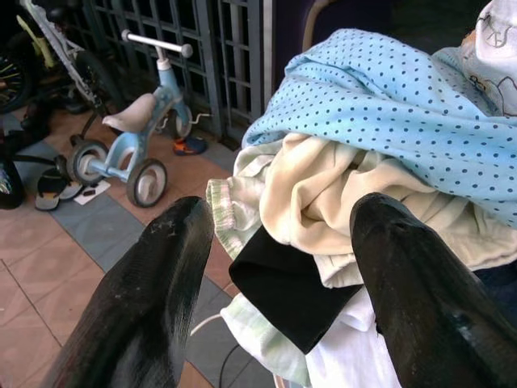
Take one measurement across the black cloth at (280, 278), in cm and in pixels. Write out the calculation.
Real span ≈ 8.1 cm
Edges: (242, 249), (334, 320)
Span in the image = sqrt((334 - 242)^2 + (320 - 249)^2) = 116 px
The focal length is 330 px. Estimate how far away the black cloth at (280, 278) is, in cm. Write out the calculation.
Distance = focal length * real span / span in the image = 330 * 8.1 / 116 = 23.0 cm
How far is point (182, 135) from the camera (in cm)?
136.8
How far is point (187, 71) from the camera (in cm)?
132.2
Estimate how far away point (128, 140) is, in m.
1.172
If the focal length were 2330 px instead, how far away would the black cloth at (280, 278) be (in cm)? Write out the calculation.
Distance = focal length * real span / span in the image = 2330 * 8.1 / 116 = 162.7 cm
